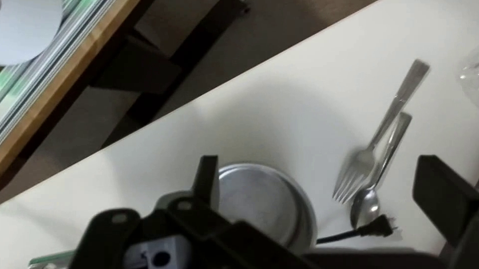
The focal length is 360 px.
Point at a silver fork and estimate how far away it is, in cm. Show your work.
Position in the image: (357, 172)
Edge pixels: (337, 201), (427, 64)
Size in pixels = √((427 − 337)² + (201 − 64)²) = 164 px
True size ≈ 20.7 cm
Depth = focal length × true size / size in pixels = 360 × 20.7 / 164 = 45.4 cm
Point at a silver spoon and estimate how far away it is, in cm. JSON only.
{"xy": [365, 205], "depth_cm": 46.9}
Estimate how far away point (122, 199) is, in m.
0.484
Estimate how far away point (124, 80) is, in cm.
71.2
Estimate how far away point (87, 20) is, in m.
0.457
